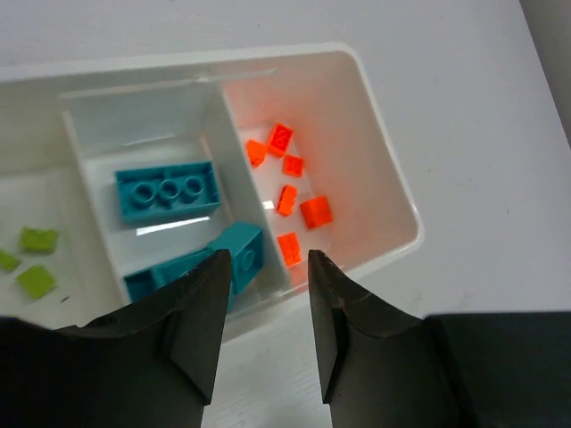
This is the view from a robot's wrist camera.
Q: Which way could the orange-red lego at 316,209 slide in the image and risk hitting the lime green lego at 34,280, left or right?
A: Left.
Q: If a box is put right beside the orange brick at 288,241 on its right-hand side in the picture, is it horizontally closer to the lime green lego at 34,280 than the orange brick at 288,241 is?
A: No.
